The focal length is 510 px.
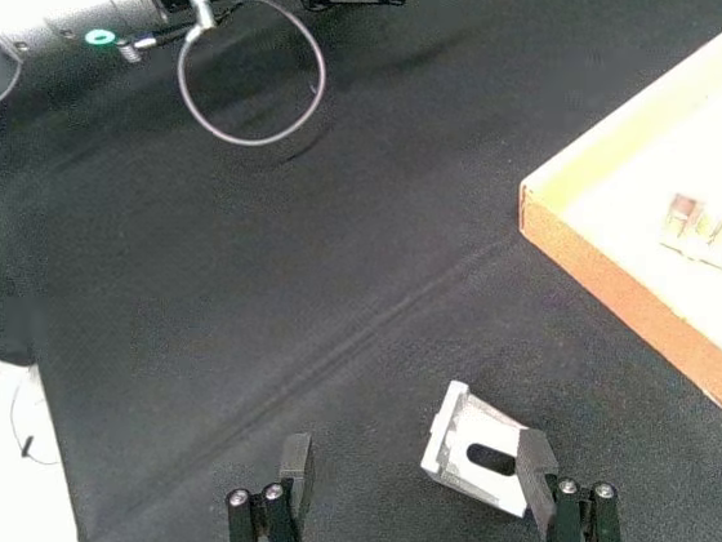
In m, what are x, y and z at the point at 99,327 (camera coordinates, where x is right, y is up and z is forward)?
(-0.150, -0.032, 0.296)

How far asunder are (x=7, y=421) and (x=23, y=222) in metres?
0.918

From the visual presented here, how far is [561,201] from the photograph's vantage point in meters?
0.260

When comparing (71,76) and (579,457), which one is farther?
(71,76)

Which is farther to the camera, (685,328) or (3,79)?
(3,79)

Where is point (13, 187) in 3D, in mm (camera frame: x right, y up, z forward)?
(-252, 60, 374)

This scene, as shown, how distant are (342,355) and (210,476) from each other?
0.083m

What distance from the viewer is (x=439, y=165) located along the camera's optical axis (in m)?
0.301

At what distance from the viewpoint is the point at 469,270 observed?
0.261 meters

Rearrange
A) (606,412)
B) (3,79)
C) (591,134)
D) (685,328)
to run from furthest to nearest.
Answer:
(3,79) → (591,134) → (606,412) → (685,328)

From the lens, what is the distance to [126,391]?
0.271 meters

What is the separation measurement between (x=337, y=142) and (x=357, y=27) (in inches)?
4.56

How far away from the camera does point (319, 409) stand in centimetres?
24.2

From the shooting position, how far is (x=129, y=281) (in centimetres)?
30.7

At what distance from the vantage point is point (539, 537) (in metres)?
0.195

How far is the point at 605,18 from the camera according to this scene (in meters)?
0.338

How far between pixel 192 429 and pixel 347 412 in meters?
0.079

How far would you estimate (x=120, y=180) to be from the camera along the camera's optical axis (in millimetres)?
352

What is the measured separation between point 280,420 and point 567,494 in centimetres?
14.7

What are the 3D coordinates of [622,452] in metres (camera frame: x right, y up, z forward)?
(0.108, -0.075, 0.205)

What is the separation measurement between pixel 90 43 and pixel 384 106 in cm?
17.0

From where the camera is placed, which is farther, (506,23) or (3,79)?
(506,23)

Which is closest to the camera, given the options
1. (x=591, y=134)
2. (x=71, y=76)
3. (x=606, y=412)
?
(x=606, y=412)
